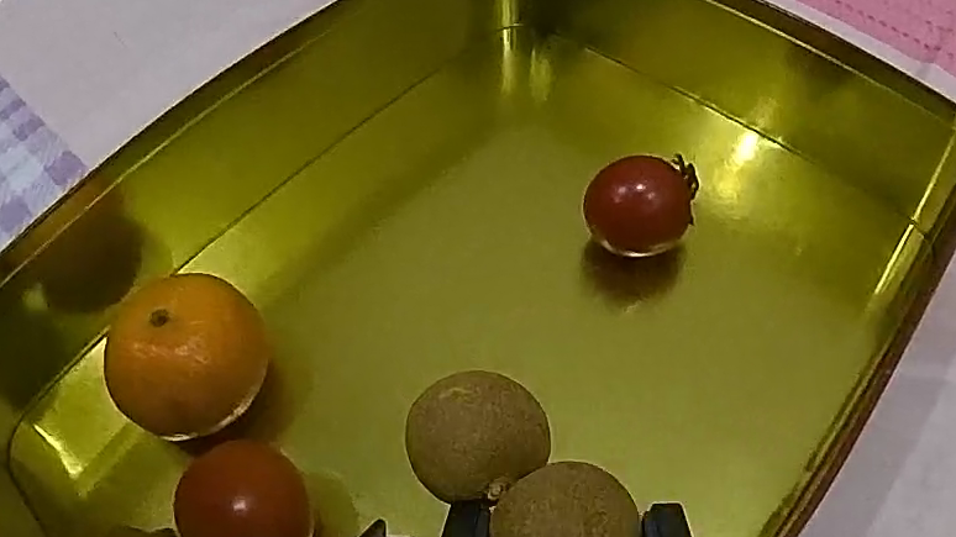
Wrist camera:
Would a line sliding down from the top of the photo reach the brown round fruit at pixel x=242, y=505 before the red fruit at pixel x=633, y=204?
no
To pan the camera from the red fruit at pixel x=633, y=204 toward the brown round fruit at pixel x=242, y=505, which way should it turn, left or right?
left
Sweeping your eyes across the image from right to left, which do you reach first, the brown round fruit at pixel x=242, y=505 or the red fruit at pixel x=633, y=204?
the red fruit
